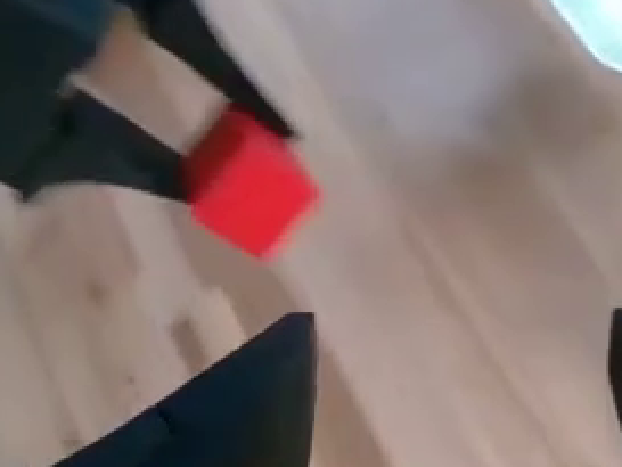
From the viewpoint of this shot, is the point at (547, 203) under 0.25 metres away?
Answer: no
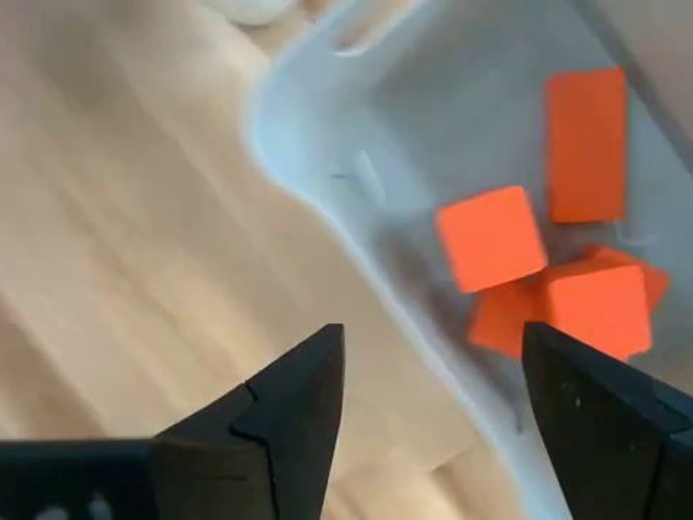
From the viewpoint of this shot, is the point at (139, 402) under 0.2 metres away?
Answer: no
